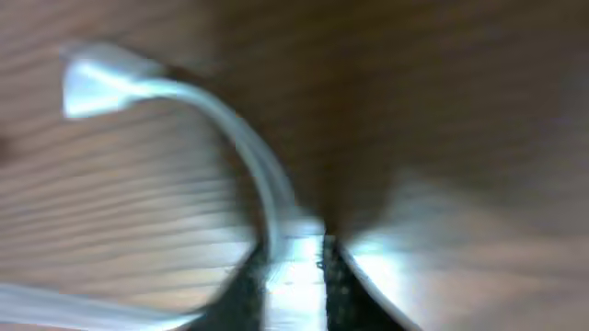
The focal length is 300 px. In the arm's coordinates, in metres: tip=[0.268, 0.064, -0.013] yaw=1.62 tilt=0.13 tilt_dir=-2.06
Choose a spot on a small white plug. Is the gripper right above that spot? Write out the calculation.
Small white plug: at (92, 78)
Spot straight below the gripper: (291, 270)
Offset right in the picture ≈ -0.053 m
Offset up in the picture ≈ 0.060 m
Picture right, in the arm's axes = (cos(yaw), sin(yaw)) = (cos(1.62), sin(1.62)) = (-0.049, 0.999)
Picture up, in the arm's axes = (-sin(yaw), cos(yaw)) = (-0.999, -0.049)
Move = offset right · picture right + offset up · picture up = -0.053 · (-0.049, 0.999) + 0.060 · (-0.999, -0.049) = (-0.057, -0.056) m
New position = tip + move = (0.268, 0.064) + (-0.057, -0.056) = (0.211, 0.008) m
Distance to move = √((-0.057)² + (-0.056)²) = 0.080 m
Lined up (within 0.02 m)? 0.080 ≥ 0.02, so no
